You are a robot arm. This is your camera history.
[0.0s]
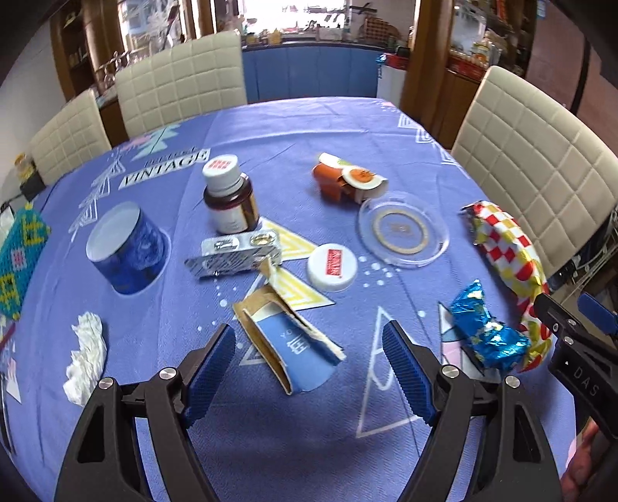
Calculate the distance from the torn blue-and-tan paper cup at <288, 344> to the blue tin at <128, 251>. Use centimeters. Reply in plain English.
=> roughly 15 centimetres
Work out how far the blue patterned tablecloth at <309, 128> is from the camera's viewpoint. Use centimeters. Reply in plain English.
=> The depth is 34 centimetres.
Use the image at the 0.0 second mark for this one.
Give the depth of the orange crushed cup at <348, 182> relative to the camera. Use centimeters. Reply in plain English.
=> The camera is 20 centimetres from the orange crushed cup at <348, 182>.
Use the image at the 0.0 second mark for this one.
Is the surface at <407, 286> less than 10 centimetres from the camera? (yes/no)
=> no
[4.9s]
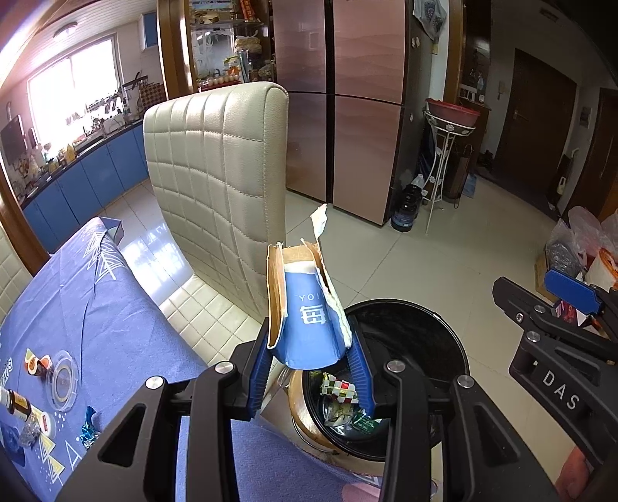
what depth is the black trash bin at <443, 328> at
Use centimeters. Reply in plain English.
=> Approximately 29 centimetres.
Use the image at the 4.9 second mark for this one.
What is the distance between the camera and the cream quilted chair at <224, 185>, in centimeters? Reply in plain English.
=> It's 29 centimetres away.
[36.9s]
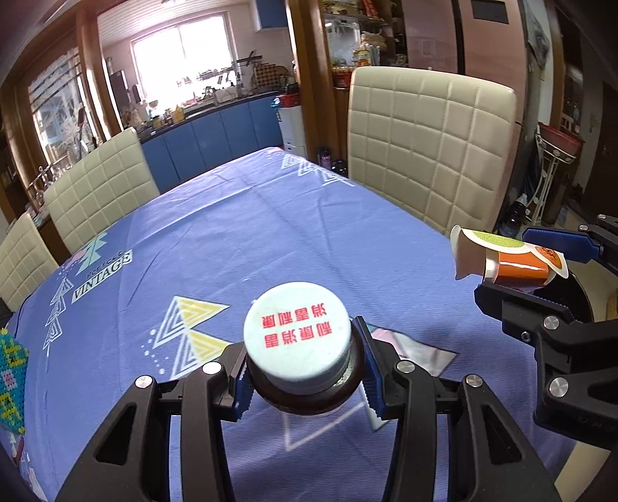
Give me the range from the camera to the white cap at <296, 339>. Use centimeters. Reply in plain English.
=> 6 centimetres or so.
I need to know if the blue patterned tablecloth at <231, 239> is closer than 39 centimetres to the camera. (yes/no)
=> yes
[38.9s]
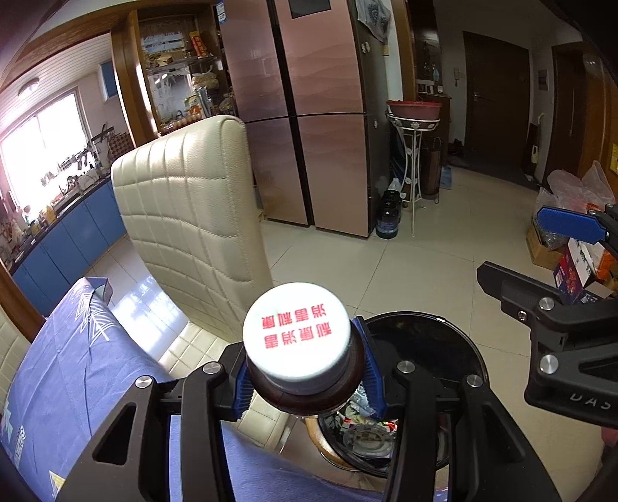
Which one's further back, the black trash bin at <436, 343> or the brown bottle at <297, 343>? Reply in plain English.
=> Looks like the black trash bin.
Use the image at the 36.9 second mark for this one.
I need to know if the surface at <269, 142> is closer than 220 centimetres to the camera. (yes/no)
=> no
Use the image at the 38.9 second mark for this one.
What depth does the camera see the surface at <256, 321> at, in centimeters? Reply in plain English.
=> I'd estimate 6 centimetres.
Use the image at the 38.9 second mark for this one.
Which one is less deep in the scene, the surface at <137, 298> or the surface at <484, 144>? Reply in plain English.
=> The surface at <137, 298> is closer to the camera.
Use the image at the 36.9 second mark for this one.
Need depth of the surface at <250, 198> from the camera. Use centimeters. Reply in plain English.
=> Around 37 centimetres.
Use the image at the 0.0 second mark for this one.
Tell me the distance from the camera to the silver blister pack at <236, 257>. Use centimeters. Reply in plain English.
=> Around 17 centimetres.
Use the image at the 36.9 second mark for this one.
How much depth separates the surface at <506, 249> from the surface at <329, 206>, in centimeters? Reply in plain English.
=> Roughly 24 centimetres farther from the camera.
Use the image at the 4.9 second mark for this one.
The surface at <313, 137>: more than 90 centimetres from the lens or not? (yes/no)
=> yes
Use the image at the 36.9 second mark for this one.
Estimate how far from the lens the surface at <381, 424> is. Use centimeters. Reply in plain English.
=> The depth is 13 centimetres.
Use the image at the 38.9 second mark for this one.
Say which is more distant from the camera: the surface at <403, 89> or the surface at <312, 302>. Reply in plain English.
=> The surface at <403, 89>, by depth.
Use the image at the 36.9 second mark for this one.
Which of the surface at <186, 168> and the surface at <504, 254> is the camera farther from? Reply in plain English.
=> I think the surface at <186, 168>.
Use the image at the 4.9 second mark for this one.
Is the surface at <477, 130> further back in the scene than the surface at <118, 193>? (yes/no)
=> no
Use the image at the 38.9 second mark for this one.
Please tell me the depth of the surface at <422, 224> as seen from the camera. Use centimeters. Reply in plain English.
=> About 158 centimetres.
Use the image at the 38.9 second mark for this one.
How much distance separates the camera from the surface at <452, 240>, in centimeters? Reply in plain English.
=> That's 141 centimetres.
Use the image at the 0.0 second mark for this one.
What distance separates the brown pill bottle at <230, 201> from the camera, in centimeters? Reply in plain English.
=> The depth is 18 centimetres.
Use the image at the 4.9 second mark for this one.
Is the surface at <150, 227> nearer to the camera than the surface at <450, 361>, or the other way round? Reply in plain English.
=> I'd say the surface at <450, 361>.
